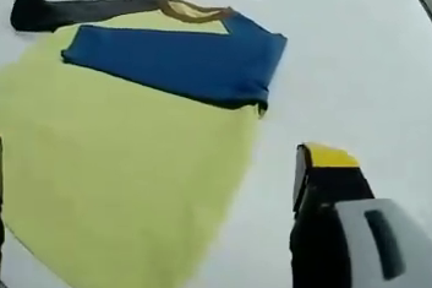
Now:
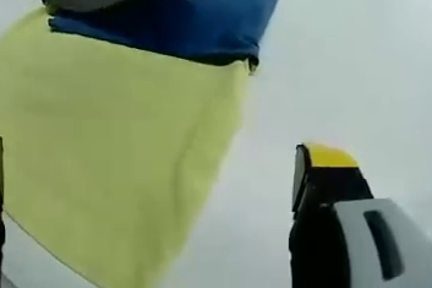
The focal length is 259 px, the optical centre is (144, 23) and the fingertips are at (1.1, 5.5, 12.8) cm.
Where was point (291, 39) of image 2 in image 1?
[298, 82]
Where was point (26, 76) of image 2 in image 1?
[34, 103]
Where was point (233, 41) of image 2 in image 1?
[243, 84]
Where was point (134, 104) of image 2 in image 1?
[145, 143]
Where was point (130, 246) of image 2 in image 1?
[141, 277]
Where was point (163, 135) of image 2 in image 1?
[174, 175]
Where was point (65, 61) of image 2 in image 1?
[75, 93]
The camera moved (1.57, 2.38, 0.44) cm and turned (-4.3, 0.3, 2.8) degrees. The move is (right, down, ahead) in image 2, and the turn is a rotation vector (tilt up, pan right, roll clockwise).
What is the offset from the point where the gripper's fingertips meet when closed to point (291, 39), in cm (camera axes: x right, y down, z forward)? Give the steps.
Match in image 1: (298, 82)
Lens distortion: too large to triangulate
Depth ≈ 27.4 cm
Right of the camera ≈ 17.7 cm
Down from the camera ≈ 2.0 cm
From the fingertips = (right, down, depth) - fingertips = (17.7, 2.0, 27.4) - (1.1, 5.5, 12.8) = (16.6, -3.5, 14.6) cm
Would closing now pinch that exact spot? no
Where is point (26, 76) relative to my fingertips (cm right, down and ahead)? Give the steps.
Match in image 1: (34, 103)
Lens distortion: too large to triangulate
Depth ≈ 29.1 cm
Right of the camera ≈ -14.6 cm
Down from the camera ≈ 6.5 cm
From the fingertips = (right, down, depth) - fingertips = (-14.6, 6.5, 29.1) - (1.1, 5.5, 12.8) = (-15.7, 1.0, 16.3) cm
Would closing now pinch that exact spot? no
